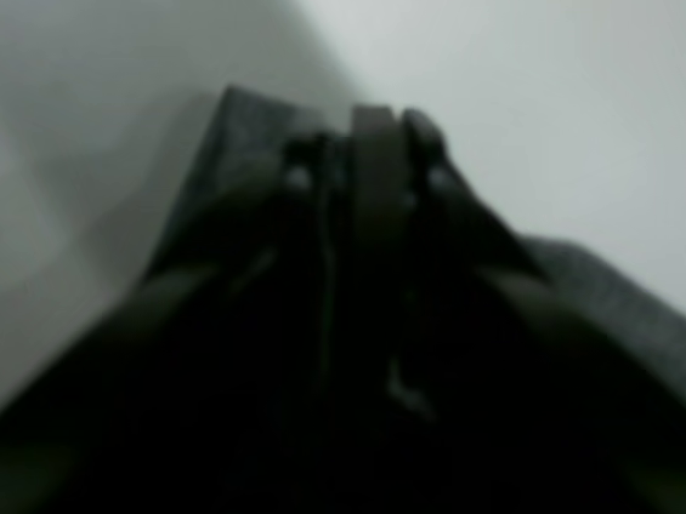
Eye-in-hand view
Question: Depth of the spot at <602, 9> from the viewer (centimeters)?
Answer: approx. 26.7 cm

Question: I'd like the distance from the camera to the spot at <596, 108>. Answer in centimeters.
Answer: approx. 25.8 cm

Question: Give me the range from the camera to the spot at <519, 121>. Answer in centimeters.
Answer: approx. 24.3 cm

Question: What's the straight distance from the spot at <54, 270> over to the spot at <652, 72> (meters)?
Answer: approx. 0.243 m

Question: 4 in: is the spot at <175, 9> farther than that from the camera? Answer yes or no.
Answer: yes

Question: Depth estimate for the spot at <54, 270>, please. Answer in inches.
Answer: approx. 7.1 in

